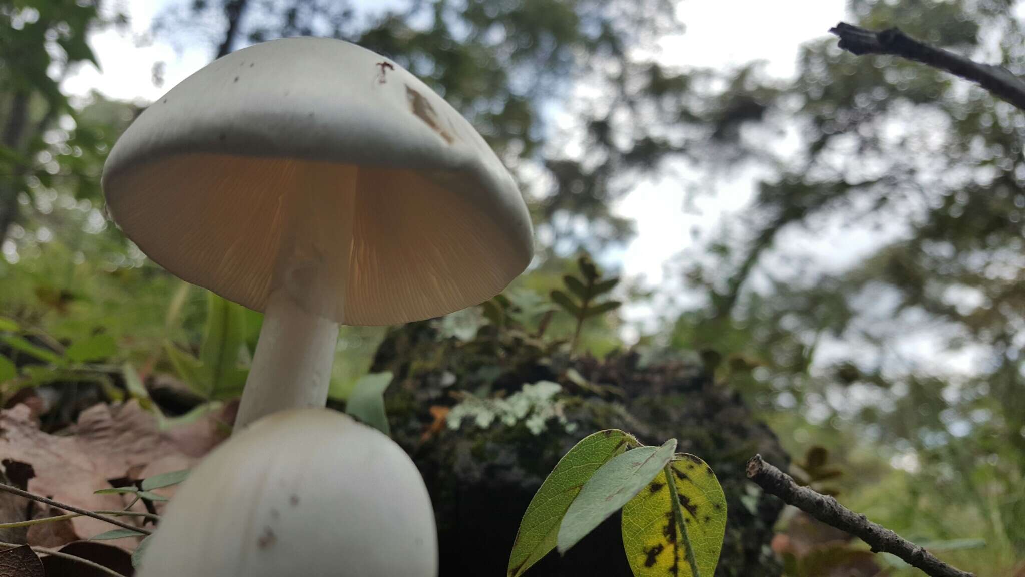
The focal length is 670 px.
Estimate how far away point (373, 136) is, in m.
0.11
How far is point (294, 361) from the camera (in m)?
0.15
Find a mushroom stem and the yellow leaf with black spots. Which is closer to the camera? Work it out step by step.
Mushroom stem: pixel (288, 360), depth: about 14.7 cm
Yellow leaf with black spots: pixel (676, 522), depth: about 12.3 cm
Depths: 12.3 < 14.7
Closer to the camera: yellow leaf with black spots
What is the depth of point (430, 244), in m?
0.19
